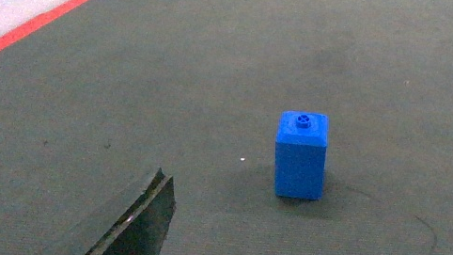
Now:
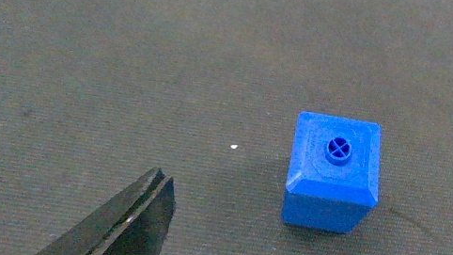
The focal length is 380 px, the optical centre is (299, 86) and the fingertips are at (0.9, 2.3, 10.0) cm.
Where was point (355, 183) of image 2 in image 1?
[314, 135]
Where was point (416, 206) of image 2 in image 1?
[364, 185]
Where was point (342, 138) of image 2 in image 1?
[305, 115]
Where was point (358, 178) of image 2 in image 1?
[315, 133]
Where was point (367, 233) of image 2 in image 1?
[332, 200]
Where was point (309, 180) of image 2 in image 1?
[288, 134]
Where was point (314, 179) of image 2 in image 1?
[290, 134]
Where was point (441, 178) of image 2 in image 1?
[380, 170]
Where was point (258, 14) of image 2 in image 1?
[256, 94]
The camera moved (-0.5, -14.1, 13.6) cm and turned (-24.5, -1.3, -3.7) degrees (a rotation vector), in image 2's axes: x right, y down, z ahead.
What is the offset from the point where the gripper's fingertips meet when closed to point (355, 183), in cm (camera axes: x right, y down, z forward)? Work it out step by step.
In image 1: (314, 135)
Lens distortion: small
With the camera's turn undone = (314, 135) rotated by (24.5, 1.3, 3.7) degrees = (326, -30)
Parallax in y = -30 − 183 = -213 px
Pixels from centre = -30 − 86 = -116 px
Depth = (focal length × move down − pixels from centre × move ahead) / parallax = (380 × (-14.1) − (-116) × 13.6) / (-213) = (-5358 − (-1577.6)) / (-213) = -3780.4 / (-213) = 17.7 cm
Right of the camera = (x − centre x) × depth / focal length = (355 − 299) × 17.7 / 380 = 2.6 cm
Down from the camera = (y − centre y) × depth / focal length = (183 − 86) × 17.7 / 380 = 4.5 cm
Offset = (right, down, depth) − fingertips = (2.6, 4.5, 17.7) − (0.9, 2.3, 10.0) = (1.7, 2.2, 7.7) cm
Would closing now pinch that exact spot? no
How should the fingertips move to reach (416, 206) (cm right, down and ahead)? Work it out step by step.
In image 1: (364, 185)
Lens distortion: small
With the camera's turn undone = (364, 185) rotated by (24.5, 1.3, 3.7) degrees = (370, 24)
Parallax in y = 24 − 206 = -182 px
Pixels from centre = 24 − 86 = -62 px
Depth = (focal length × move down − pixels from centre × move ahead) / parallax = (380 × (-14.1) − (-62) × 13.6) / (-182) = (-5358 − (-843.2)) / (-182) = -4514.8 / (-182) = 24.8 cm
Right of the camera = (x − centre x) × depth / focal length = (416 − 299) × 24.8 / 380 = 7.6 cm
Down from the camera = (y − centre y) × depth / focal length = (206 − 86) × 24.8 / 380 = 7.8 cm
Offset = (right, down, depth) − fingertips = (7.6, 7.8, 24.8) − (0.9, 2.3, 10.0) = (6.7, 5.5, 14.8) cm
Would closing now pinch that exact spot? no
